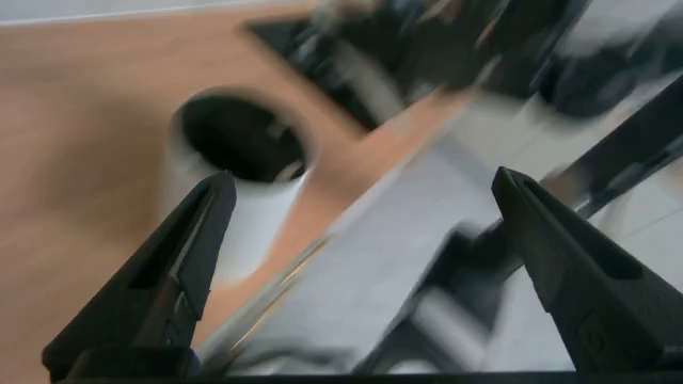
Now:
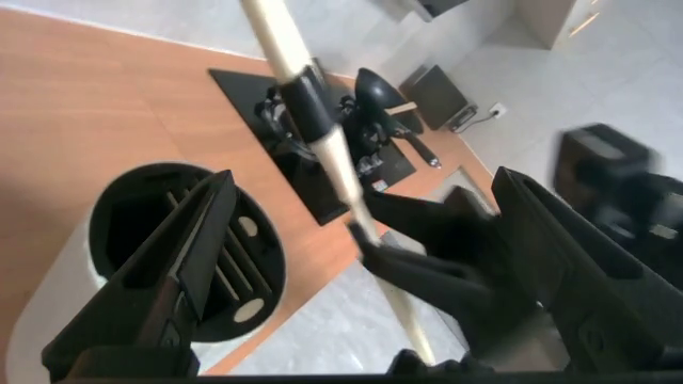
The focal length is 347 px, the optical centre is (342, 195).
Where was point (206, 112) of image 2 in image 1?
[243, 61]
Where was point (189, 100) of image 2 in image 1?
[227, 55]
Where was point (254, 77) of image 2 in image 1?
[277, 18]
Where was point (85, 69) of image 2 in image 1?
[143, 52]
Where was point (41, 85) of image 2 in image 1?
[119, 73]
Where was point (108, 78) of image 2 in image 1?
[161, 54]
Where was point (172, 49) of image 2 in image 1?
[201, 15]
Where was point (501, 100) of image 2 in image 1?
out of view
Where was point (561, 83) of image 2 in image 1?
out of view
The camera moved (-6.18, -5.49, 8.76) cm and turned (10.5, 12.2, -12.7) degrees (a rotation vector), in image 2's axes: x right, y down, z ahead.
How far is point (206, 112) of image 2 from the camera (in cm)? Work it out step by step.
Same point in image 1: (243, 61)
Lens distortion: small
With the camera's turn undone = (243, 61) rotated by (-10.5, -12.2, 12.7) degrees = (193, 96)
Parallax in y = 96 - 112 = -16 px
Pixels from centre = 96 - 195 = -99 px
Depth = (focal length × move down - pixels from centre × move ahead) / parallax = (347 × (-5.49) - (-99) × 8.76) / (-16) = (-1905.03 - (-867.24)) / (-16) = -1037.79 / (-16) = 64.9 cm
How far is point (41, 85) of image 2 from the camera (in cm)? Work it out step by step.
Same point in image 1: (119, 73)
Lens distortion: too large to triangulate
Depth ≈ 42.7 cm
